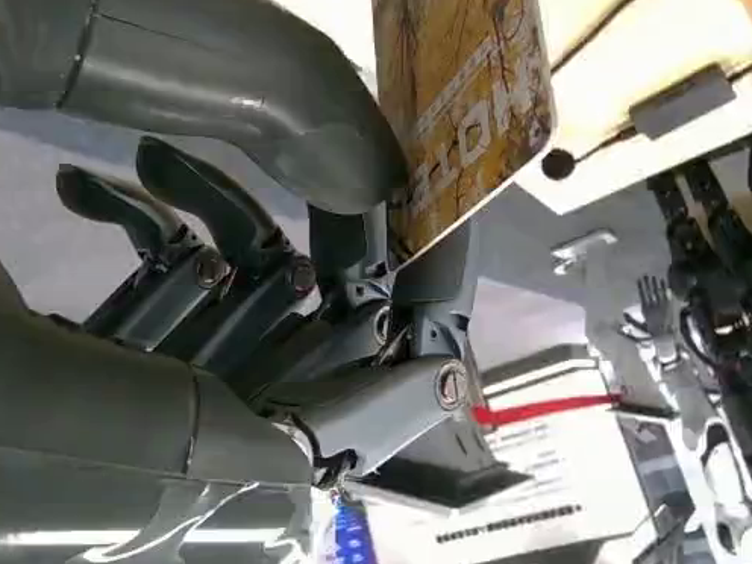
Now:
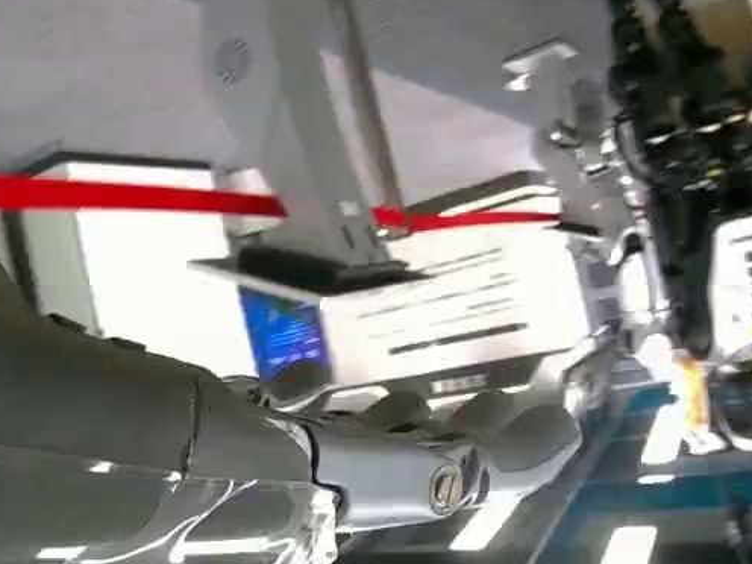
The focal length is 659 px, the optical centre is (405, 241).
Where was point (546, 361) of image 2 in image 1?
[606, 548]
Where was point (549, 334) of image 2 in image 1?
[606, 517]
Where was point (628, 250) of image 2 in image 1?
[713, 441]
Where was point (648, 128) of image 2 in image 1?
[714, 319]
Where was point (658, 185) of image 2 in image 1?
[730, 373]
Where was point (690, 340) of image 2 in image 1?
out of view
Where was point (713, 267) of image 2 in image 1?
out of view
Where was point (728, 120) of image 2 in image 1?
out of view
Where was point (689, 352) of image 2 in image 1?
out of view
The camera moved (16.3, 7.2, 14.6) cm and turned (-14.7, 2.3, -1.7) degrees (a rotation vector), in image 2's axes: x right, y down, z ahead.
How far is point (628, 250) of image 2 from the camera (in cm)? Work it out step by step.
Same point in image 1: (713, 441)
Lens distortion: small
With the camera's turn undone = (713, 441) rotated by (14.7, -2.3, 1.7) degrees = (666, 272)
Disparity in x = 666 − 628 = 38 px
Pixels from centre = 666 − 405 = 261 px
Depth = (focal length × move right − pixels from centre × move ahead) / disparity = (659 × 16.3 − 261 × 14.6) / 38 = (10741.7 − 3810.6) / 38 = 6931.1 / 38 = 182.4 cm
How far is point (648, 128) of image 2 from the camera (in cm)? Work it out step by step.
Same point in image 1: (714, 319)
Lens distortion: small
With the camera's turn undone = (714, 319) rotated by (14.7, -2.3, 1.7) degrees = (683, 158)
Disparity in x = 683 − 648 = 35 px
Pixels from centre = 683 − 405 = 278 px
Depth = (focal length × move right − pixels from centre × move ahead) / disparity = (659 × 16.3 − 278 × 14.6) / 35 = (10741.7 − 4058.8) / 35 = 6682.9 / 35 = 190.9 cm
